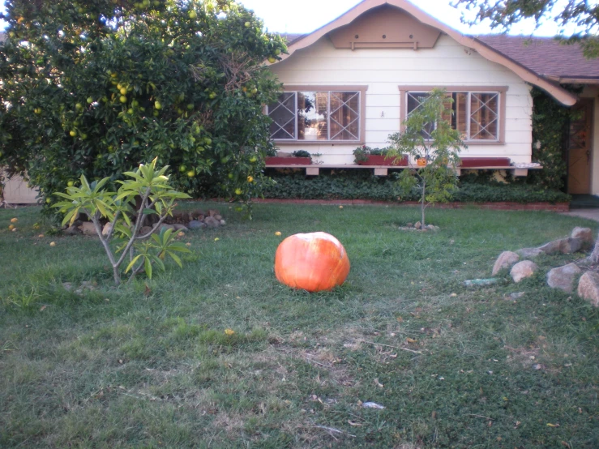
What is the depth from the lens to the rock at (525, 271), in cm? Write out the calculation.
Opposite edges: (511, 277), (537, 265)
Physical span across the view ≈ 26.8 cm
Span in the image = √((537 - 511)² + (277 - 265)²) = 29 px
Focal length ≈ 550 px
Distance = focal length × physical span / span in the image = 550 × 26.8 / 29 = 508.3 cm
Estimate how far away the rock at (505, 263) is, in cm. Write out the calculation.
Opposite edges: (491, 274), (516, 252)
Physical span across the view ≈ 32.9 cm
Span in the image = √((516 - 491)² + (274 - 252)²) = 33 px
Distance = focal length × physical span / span in the image = 550 × 32.9 / 33 = 548.3 cm
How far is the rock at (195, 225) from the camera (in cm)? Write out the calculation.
Opposite edges: (187, 225), (205, 224)
Physical span across the view ≈ 28.5 cm
Span in the image = √((205 - 187)² + (225 - 224)²) = 18 px
Distance = focal length × physical span / span in the image = 550 × 28.5 / 18 = 870.8 cm
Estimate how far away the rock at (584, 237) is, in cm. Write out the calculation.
Opposite edges: (570, 236), (593, 236)
Physical span across the view ≈ 25.2 cm
Span in the image = 593 - 570 = 23 px
Distance = focal length × physical span / span in the image = 550 × 25.2 / 23 = 602.6 cm
